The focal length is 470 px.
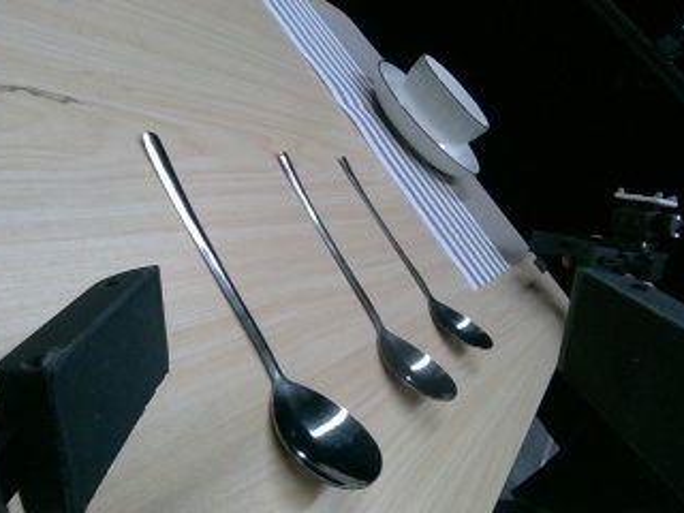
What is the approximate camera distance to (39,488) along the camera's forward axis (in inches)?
2.20

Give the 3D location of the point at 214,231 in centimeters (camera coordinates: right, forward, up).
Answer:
(-6.1, 22.0, 1.2)

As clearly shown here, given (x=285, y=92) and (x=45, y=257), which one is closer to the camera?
(x=45, y=257)

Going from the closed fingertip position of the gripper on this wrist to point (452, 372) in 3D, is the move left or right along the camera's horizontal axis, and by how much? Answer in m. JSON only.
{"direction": "right", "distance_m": 0.065}

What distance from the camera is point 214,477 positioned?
0.488 ft

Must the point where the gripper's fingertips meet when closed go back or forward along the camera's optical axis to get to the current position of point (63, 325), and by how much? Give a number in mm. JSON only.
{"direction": "back", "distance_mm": 53}

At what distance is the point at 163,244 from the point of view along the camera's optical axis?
0.192 m

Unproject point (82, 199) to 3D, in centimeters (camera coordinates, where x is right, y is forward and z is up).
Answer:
(-10.1, 17.7, 2.2)

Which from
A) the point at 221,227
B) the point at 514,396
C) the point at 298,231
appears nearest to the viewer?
the point at 221,227

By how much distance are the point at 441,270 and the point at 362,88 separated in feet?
0.898

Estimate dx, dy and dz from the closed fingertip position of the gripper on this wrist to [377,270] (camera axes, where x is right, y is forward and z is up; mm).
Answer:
(18, 196, -2)

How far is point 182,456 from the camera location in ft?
0.477

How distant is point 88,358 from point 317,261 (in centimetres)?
20.7

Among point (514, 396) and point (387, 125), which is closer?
point (514, 396)

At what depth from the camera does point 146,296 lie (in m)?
0.079

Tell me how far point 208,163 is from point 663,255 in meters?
0.479

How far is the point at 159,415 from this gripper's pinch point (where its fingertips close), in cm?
8.5

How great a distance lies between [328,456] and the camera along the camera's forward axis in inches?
6.63

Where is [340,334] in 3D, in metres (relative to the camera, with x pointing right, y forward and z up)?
(-0.001, 0.241, -0.040)

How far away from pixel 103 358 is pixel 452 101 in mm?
498

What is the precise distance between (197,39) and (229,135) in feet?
0.332

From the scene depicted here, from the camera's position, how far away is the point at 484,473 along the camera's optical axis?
0.837 feet

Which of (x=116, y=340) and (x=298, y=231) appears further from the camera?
(x=298, y=231)

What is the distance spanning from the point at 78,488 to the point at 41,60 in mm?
215

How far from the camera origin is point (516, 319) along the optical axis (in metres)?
0.446

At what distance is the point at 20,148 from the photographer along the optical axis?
0.558ft

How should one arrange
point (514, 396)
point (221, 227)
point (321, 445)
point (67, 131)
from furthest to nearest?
1. point (514, 396)
2. point (221, 227)
3. point (67, 131)
4. point (321, 445)
